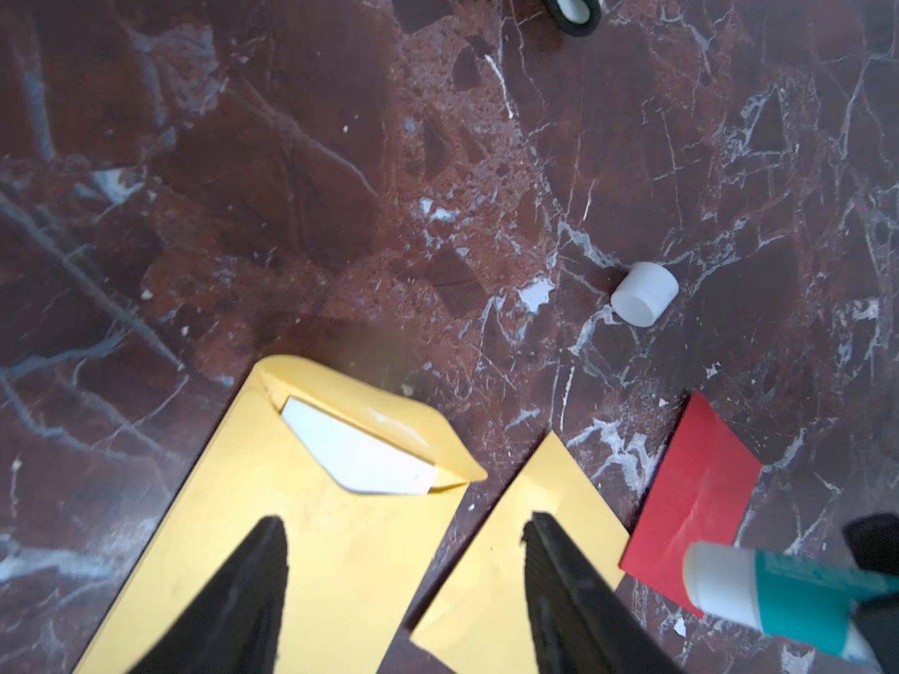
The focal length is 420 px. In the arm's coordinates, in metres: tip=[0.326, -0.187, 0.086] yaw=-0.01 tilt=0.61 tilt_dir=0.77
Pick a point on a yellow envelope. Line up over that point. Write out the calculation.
Yellow envelope: pixel (365, 543)
Spot straight below the gripper: (321, 430)
Gap right in the picture: about 0.017 m
Gap up in the picture: about -0.048 m
Picture right, in the arm's axes = (cos(yaw), sin(yaw)) = (cos(-0.01), sin(-0.01)) = (1.000, -0.010)
Picture up, in the arm's axes = (-sin(yaw), cos(yaw)) = (0.010, 1.000)
Move = gap right * picture right + gap up * picture up = 0.017 * (1.000, -0.010) + (-0.048) * (0.010, 1.000) = (0.017, -0.048) m
Target = tip + move = (0.326, -0.187) + (0.017, -0.048) = (0.343, -0.235) m
Distance to move = sqrt(0.017^2 + (-0.048)^2) = 0.051 m
Lined up before the move (within 0.02 m)? 0.051 >= 0.02, so no
